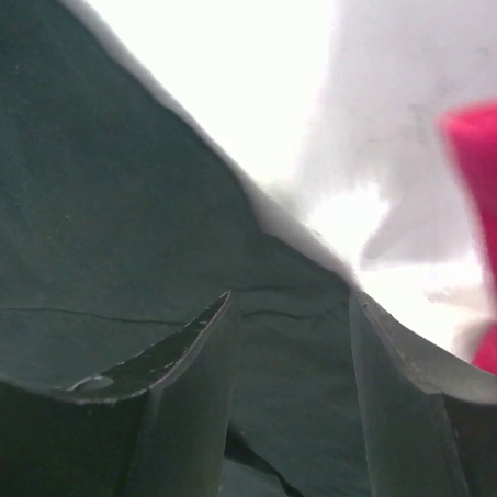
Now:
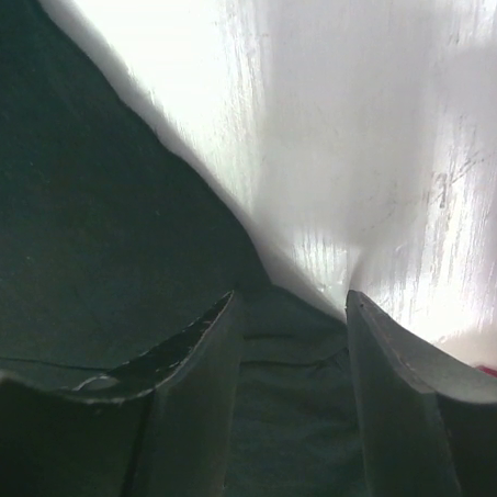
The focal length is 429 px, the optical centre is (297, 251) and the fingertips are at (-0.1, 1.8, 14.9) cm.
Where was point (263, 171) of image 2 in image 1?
[252, 121]
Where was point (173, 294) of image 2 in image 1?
[185, 247]
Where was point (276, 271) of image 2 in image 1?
[270, 221]
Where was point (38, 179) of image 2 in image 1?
[64, 142]
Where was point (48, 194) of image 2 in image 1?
[73, 155]
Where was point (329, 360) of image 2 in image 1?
[328, 313]
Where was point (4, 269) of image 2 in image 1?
[51, 227]
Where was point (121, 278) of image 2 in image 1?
[140, 232]
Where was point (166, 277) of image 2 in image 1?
[177, 230]
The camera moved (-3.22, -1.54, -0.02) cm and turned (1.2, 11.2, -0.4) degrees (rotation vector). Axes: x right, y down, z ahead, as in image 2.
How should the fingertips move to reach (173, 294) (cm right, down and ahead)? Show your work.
Same point in image 1: (185, 247)
Lens distortion: small
Without the rotation = (185, 247) rotated by (-1.2, -11.2, 0.4) degrees = (89, 255)
Parallax in x = 89 - 173 = -84 px
Pixels from centre = 89 - 297 = -208 px
Depth = (focal length × move right - pixels from centre × move ahead) / parallax = (429 × (-3.22) - (-208) × (-0.02)) / (-84) = (-1381.38 - 4.16) / (-84) = -1385.54 / (-84) = 16.5 cm
Right of the camera = (x - centre x) × depth / focal length = (173 - 297) × 16.5 / 429 = -4.8 cm
Down from the camera = (y - centre y) × depth / focal length = (294 - 251) × 16.5 / 429 = 1.7 cm
Offset = (right, down, depth) - fingertips = (-4.8, 1.7, 16.5) - (-0.1, 1.8, 14.9) = (-4.7, -0.1, 1.6) cm
Between the fingers? maybe
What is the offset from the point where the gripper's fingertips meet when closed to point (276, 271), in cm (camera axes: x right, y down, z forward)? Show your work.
Same point in image 1: (270, 221)
Lens distortion: small
Without the rotation = (270, 221) rotated by (-1.2, -11.2, 0.4) degrees = (184, 229)
Parallax in x = 184 - 276 = -92 px
Pixels from centre = 184 - 297 = -113 px
Depth = (focal length × move right - pixels from centre × move ahead) / parallax = (429 × (-3.22) - (-113) × (-0.02)) / (-92) = (-1381.38 - 2.26) / (-92) = -1383.64 / (-92) = 15.0 cm
Right of the camera = (x - centre x) × depth / focal length = (276 - 297) × 15.0 / 429 = -0.7 cm
Down from the camera = (y - centre y) × depth / focal length = (271 - 251) × 15.0 / 429 = 0.7 cm
Offset = (right, down, depth) - fingertips = (-0.7, 0.7, 15.0) - (-0.1, 1.8, 14.9) = (-0.6, -1.1, 0.1) cm
Between the fingers? maybe
